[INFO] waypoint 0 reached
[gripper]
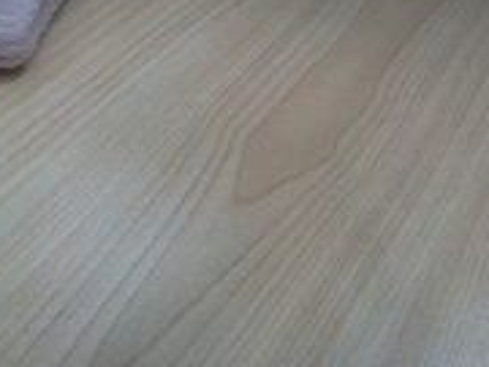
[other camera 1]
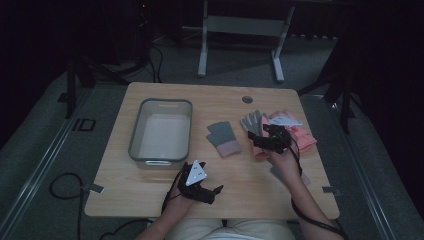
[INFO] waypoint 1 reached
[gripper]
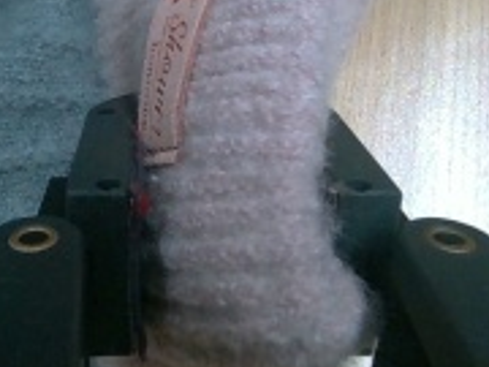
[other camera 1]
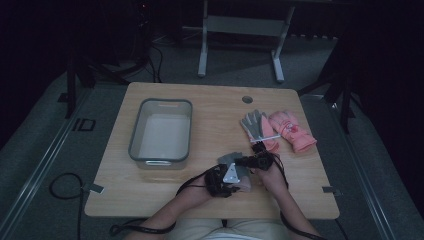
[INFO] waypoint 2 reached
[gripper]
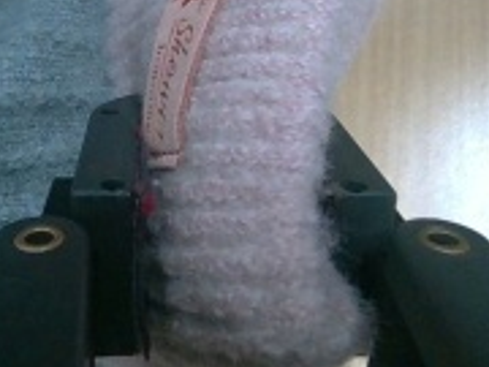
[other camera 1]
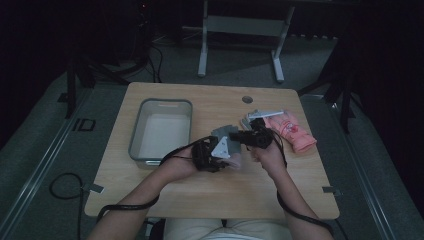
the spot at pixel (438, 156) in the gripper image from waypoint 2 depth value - 23 cm
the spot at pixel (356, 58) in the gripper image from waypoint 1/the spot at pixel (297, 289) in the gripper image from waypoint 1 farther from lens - The spot at pixel (356, 58) in the gripper image from waypoint 1
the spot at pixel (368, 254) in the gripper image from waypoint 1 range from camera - 8 cm
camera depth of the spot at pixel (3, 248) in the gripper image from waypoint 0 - 14 cm
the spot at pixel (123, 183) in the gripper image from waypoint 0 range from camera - 16 cm
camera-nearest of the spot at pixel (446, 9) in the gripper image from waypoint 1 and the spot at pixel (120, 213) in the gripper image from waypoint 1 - The spot at pixel (120, 213) in the gripper image from waypoint 1
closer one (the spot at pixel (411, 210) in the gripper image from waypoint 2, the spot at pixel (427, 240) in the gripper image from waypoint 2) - The spot at pixel (427, 240) in the gripper image from waypoint 2
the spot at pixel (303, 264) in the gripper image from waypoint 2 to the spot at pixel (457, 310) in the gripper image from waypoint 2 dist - 2 cm
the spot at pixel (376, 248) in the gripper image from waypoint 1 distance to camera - 8 cm
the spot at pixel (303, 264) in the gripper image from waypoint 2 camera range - 8 cm
